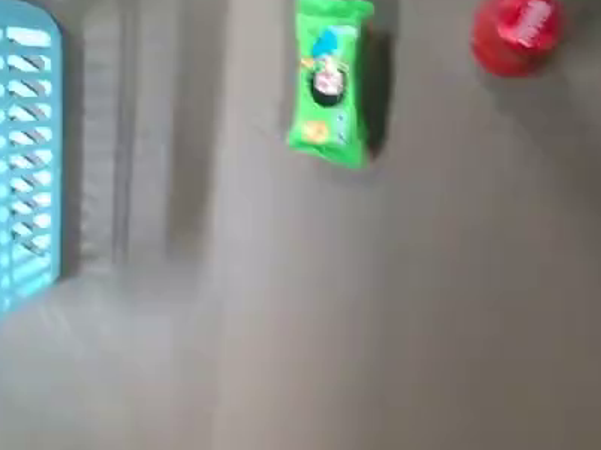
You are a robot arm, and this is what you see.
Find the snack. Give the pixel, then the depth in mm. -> (331, 96), 445 millimetres
